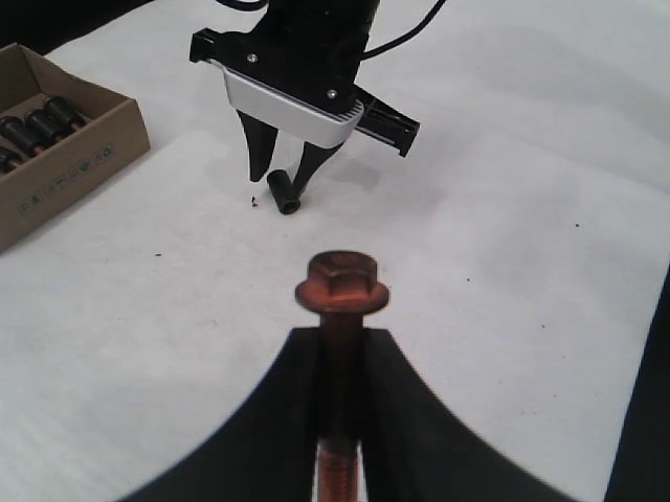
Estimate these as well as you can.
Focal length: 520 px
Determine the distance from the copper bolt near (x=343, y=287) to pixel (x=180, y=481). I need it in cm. About 4.8 centimetres.
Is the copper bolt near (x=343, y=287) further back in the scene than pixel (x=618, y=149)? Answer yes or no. no
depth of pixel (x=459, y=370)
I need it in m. 0.320 metres from the camera.
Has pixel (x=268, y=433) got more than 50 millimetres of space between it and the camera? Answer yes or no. yes
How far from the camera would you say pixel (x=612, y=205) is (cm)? Somewhere near 41.7 centimetres.
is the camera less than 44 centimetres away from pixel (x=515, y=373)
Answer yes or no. yes
